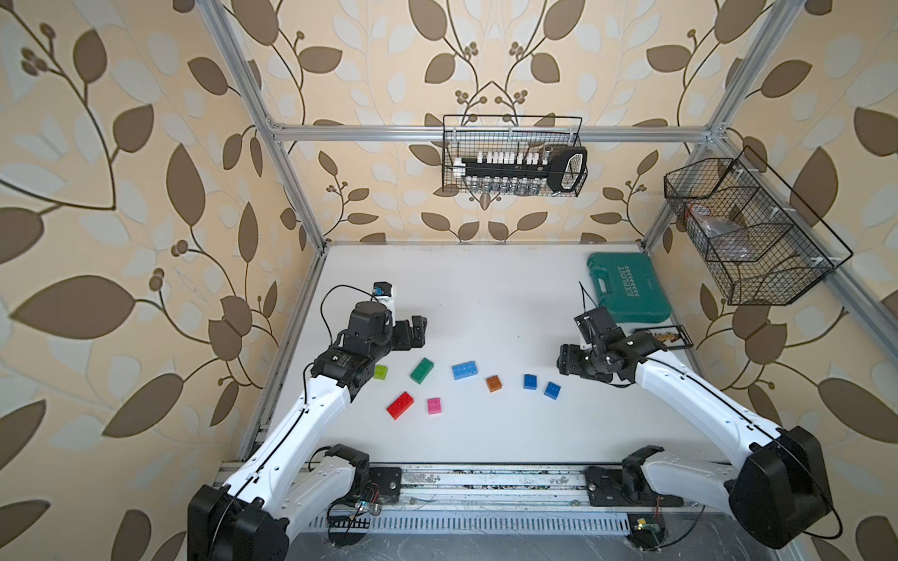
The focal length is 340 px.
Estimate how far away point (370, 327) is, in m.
0.60
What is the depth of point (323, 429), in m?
0.50
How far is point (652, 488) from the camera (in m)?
0.63
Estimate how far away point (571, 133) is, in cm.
91.0
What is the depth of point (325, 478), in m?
0.58
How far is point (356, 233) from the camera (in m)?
1.24
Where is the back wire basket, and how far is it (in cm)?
(464, 136), 92.4 cm
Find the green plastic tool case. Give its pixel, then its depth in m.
(629, 288), 1.033 m
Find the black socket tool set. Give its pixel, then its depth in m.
(554, 169), 0.849 m
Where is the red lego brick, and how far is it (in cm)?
(403, 403), 86.1 cm
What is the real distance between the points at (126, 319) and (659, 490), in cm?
96.1
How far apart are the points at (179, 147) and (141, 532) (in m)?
0.71
